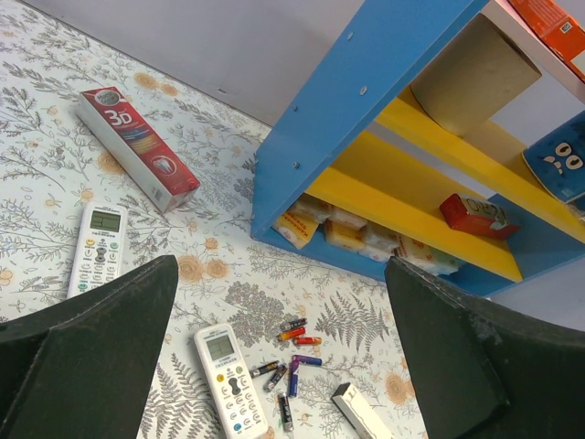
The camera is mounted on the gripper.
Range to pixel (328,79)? 47.2 centimetres
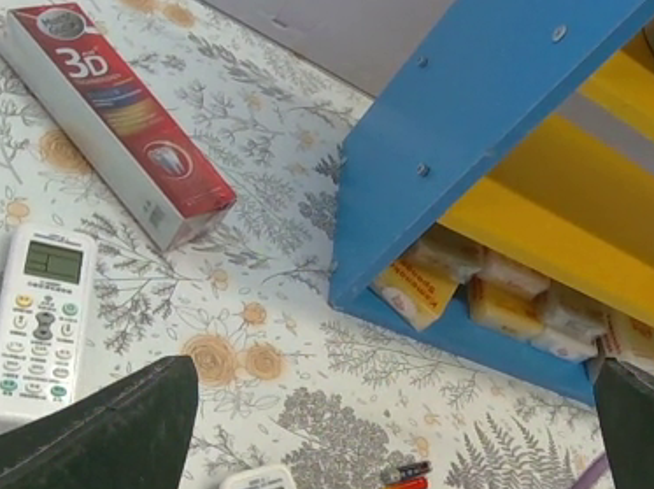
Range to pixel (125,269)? 48.5 centimetres
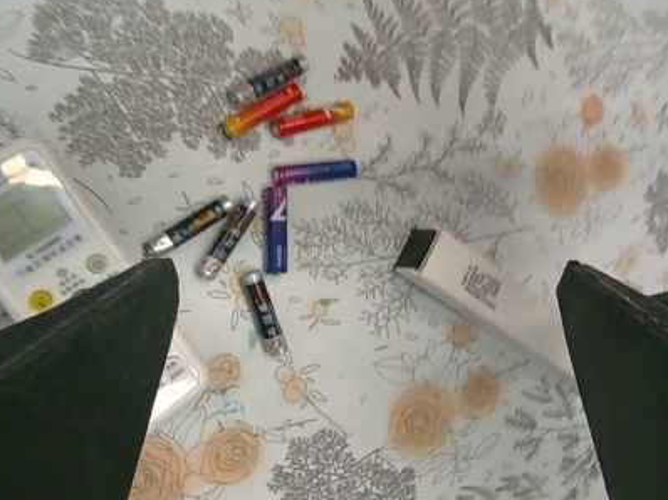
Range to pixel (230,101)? 31.9 centimetres
